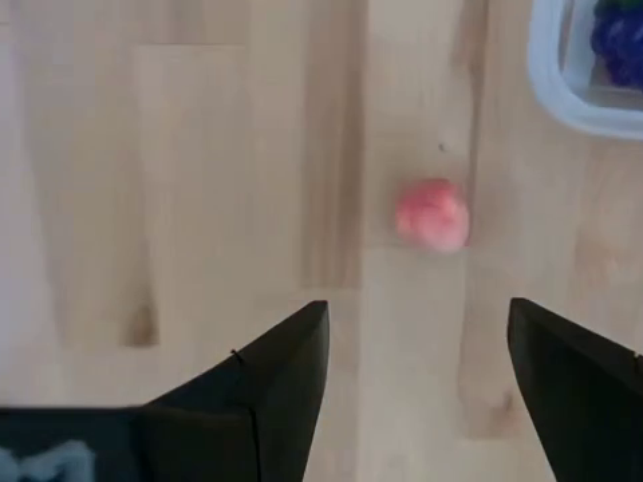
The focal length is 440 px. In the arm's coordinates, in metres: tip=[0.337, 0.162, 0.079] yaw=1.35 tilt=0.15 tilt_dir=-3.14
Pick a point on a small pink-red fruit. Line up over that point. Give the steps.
Small pink-red fruit: at (430, 216)
Where the gripper would land: (407, 247)
Error right in the picture ≈ 0.007 m
Error up in the picture ≈ 0.017 m
Picture right, in the arm's axes = (cos(yaw), sin(yaw)) = (cos(1.35), sin(1.35)) = (0.219, 0.976)
Picture up, in the arm's axes = (-sin(yaw), cos(yaw)) = (-0.976, 0.219)
Move = error right · picture right + error up · picture up = 0.007 · (0.219, 0.976) + 0.017 · (-0.976, 0.219) = (-0.015, 0.011) m
New position = tip + move = (0.337, 0.162) + (-0.015, 0.011) = (0.322, 0.173) m
Distance to move = √((-0.015)² + 0.011²) = 0.019 m
Lined up before the move (within 0.02 m)? 0.019 < 0.02, so yes
